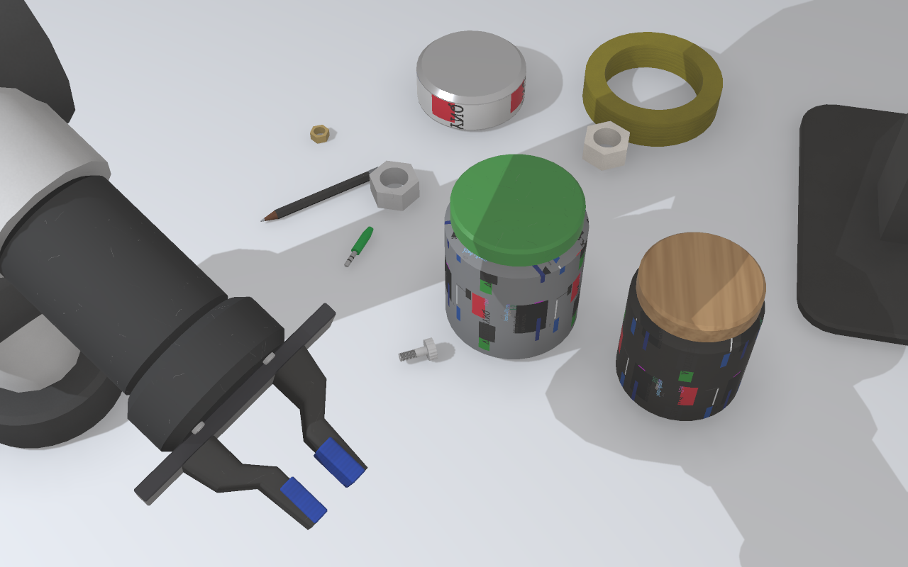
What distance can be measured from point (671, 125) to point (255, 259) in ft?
1.06

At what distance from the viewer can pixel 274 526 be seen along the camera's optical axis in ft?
2.18

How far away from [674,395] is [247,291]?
29.7 centimetres

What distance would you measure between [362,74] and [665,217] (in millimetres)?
275

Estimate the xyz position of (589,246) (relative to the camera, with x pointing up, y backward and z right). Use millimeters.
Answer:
(26, -796, 96)

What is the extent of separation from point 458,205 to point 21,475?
313 mm

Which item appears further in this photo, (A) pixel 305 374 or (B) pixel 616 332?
(B) pixel 616 332

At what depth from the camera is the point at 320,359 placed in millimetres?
737

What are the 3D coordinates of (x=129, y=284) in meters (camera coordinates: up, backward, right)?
(0.000, -0.381, -0.110)

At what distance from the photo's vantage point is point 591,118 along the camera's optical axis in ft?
2.87

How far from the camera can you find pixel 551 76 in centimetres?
90.8

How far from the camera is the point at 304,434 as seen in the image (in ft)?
1.33

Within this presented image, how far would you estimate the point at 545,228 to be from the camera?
2.169 feet

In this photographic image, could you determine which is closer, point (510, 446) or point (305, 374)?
point (305, 374)

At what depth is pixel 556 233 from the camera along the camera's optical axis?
0.66 metres

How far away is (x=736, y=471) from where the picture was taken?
68.5 cm

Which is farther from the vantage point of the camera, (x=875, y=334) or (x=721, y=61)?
(x=721, y=61)
